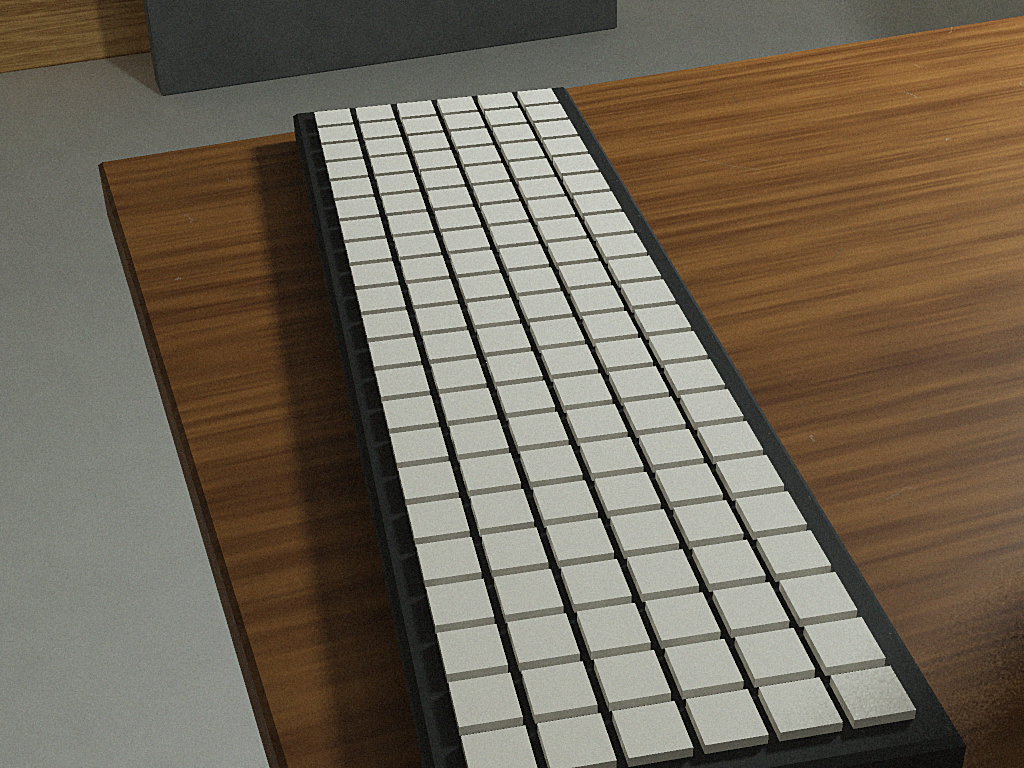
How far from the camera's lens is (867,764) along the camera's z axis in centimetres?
37.2

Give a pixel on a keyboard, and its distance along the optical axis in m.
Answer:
(580, 469), 0.468 m

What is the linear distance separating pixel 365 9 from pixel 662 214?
91.26 inches

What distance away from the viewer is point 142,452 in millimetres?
1863

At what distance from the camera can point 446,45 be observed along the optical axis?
294.6 centimetres

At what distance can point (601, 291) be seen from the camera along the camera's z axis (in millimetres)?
559

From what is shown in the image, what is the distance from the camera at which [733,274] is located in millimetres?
603

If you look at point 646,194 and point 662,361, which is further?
point 646,194

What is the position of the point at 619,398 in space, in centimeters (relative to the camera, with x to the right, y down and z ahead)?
(3.5, 0.5, 50.3)

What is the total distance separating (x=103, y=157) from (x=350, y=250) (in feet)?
6.965

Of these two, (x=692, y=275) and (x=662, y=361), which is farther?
(x=692, y=275)

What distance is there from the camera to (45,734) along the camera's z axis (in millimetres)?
1472

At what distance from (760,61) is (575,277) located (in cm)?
27.6

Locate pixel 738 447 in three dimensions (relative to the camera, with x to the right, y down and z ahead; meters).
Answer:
(0.070, 0.020, 0.475)

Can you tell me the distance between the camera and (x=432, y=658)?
1.325ft

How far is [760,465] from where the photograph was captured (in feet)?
1.532

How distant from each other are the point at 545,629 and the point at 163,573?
132.7 centimetres
